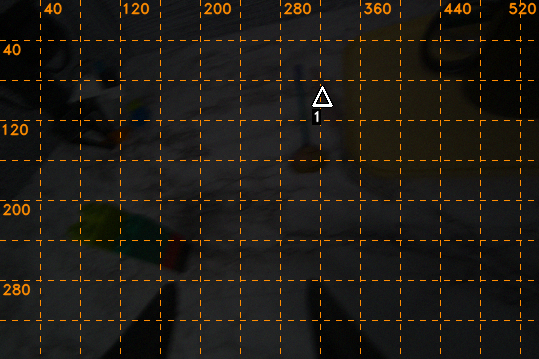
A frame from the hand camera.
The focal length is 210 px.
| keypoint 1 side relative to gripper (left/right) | right |
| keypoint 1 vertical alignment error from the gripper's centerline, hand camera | 5.6 cm up |
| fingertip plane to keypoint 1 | 23.0 cm |
